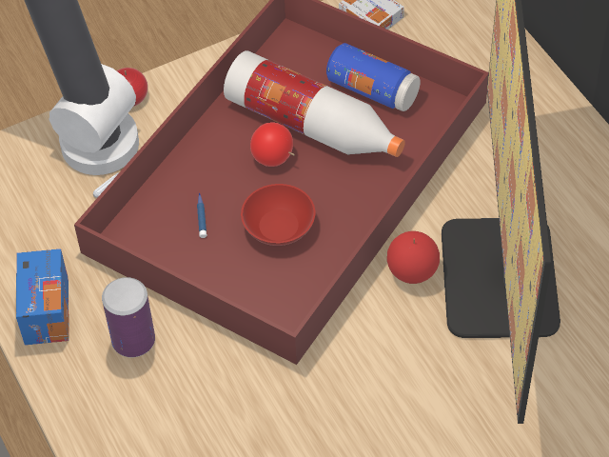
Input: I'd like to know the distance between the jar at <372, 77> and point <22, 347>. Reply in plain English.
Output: It comes to 0.72 m.
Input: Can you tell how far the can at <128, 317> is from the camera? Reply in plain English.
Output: 2.25 m or so.
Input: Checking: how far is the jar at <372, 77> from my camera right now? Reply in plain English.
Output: Approximately 2.58 m.
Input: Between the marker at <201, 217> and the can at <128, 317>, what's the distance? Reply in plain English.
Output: 0.28 m or so.
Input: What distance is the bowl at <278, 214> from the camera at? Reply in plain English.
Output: 2.49 m, roughly.
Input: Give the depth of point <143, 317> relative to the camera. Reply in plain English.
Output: Approximately 2.27 m.
